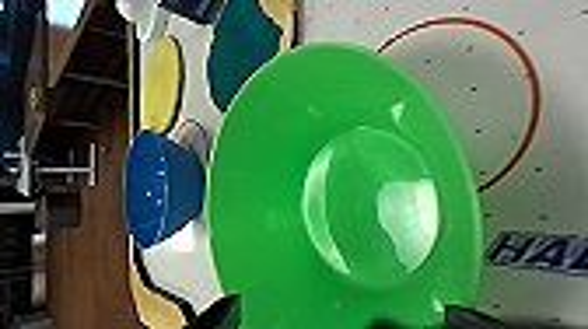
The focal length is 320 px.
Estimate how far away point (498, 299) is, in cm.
17.7
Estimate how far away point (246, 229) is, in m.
0.240
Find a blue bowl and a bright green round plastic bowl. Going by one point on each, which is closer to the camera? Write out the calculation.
Blue bowl: pixel (173, 187), depth ≈ 36.4 cm
Bright green round plastic bowl: pixel (344, 208), depth ≈ 23.6 cm
Depths: 23.6 < 36.4
Answer: bright green round plastic bowl
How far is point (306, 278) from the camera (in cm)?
23.7
